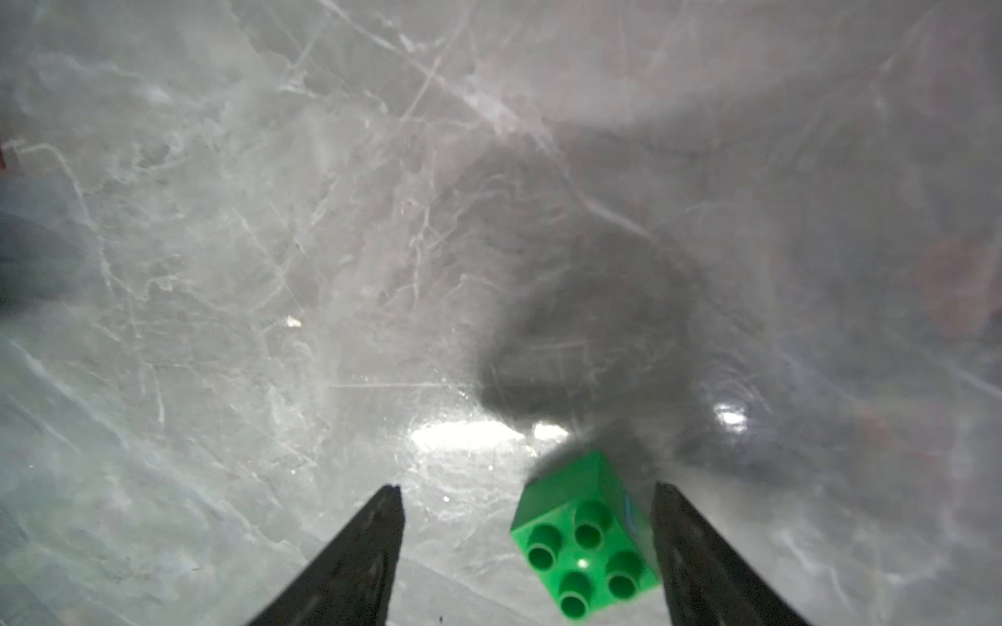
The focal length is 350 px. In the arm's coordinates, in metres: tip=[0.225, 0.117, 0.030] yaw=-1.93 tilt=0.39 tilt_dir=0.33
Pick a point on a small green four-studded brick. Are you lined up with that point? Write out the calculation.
Small green four-studded brick: pixel (586, 536)
Spot straight below the gripper: (537, 453)
Error right in the picture ≈ 0.018 m
Error up in the picture ≈ -0.008 m
Picture right, in the arm's axes = (cos(yaw), sin(yaw)) = (cos(-1.93), sin(-1.93)) = (-0.352, -0.936)
Picture up, in the arm's axes = (-sin(yaw), cos(yaw)) = (0.936, -0.352)
Move = error right · picture right + error up · picture up = 0.018 · (-0.352, -0.936) + (-0.008) · (0.936, -0.352) = (-0.014, -0.014) m
New position = tip + move = (0.225, 0.117) + (-0.014, -0.014) = (0.211, 0.103) m
Distance to move = √((-0.014)² + (-0.014)²) = 0.01980 m
Lined up (within 0.02 m)? 0.01980 < 0.02, so yes
